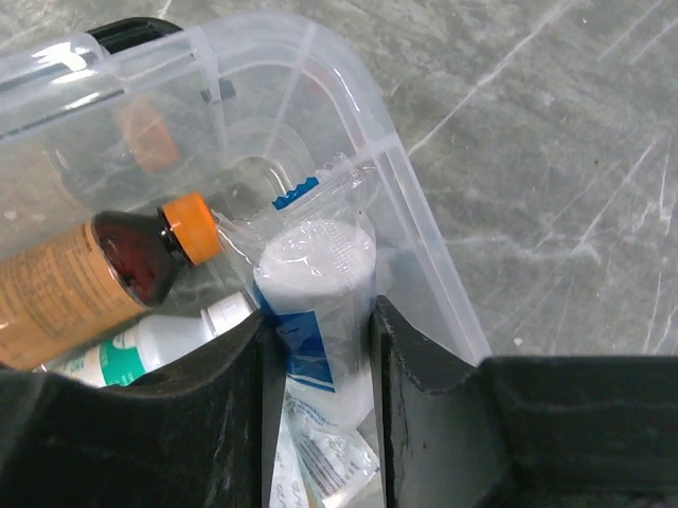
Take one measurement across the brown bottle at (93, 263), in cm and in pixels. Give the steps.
True size ~ 4.0 cm
Edges: (75, 227), (123, 322)
Size in the image = sqrt((123 - 75)**2 + (322 - 227)**2) = 106 px
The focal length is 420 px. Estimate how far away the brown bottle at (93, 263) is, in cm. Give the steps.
Distance from the camera = focal length * true size / size in the image = 420 * 4.0 / 106 = 15.8 cm
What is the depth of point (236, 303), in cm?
17.7
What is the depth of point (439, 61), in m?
0.23
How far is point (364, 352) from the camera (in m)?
0.13
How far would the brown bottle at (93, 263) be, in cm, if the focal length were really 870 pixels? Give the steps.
Distance from the camera = focal length * true size / size in the image = 870 * 4.0 / 106 = 32.8 cm
